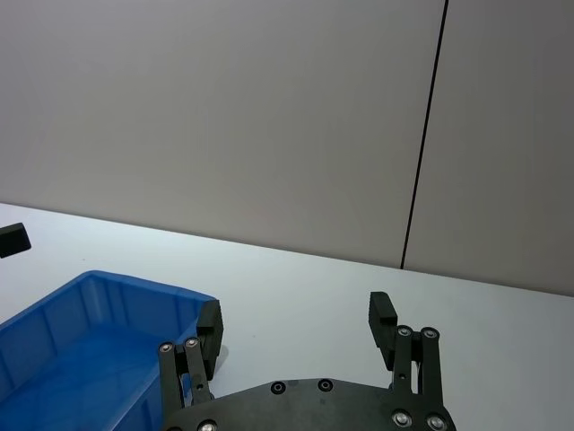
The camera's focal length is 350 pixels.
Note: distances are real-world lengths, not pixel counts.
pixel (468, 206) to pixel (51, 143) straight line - 30.4 inches
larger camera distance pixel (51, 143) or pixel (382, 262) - pixel (51, 143)
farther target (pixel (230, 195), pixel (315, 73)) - pixel (230, 195)
